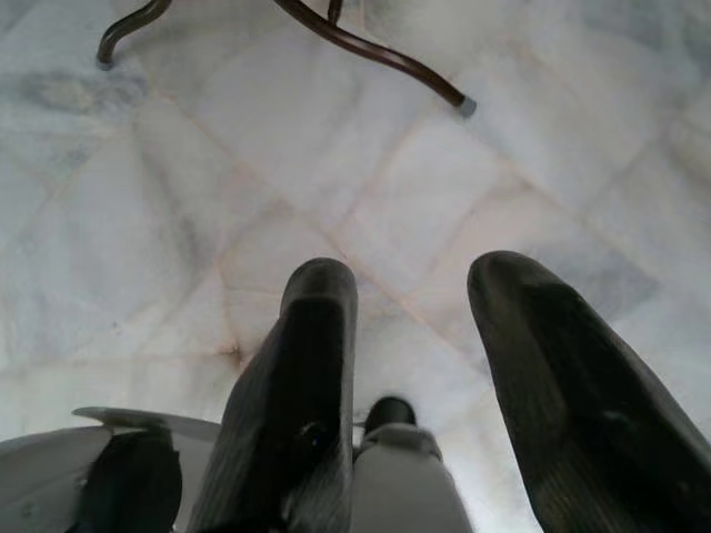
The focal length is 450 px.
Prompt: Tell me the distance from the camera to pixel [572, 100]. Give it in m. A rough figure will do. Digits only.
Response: 0.67

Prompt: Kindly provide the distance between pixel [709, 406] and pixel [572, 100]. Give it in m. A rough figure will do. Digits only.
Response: 0.46

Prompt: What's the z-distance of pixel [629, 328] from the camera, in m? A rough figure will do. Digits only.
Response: 0.61

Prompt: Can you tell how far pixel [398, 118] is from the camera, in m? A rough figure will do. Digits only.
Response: 0.70

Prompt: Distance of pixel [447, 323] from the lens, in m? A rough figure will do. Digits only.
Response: 0.63

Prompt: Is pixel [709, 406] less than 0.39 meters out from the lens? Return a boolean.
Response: False

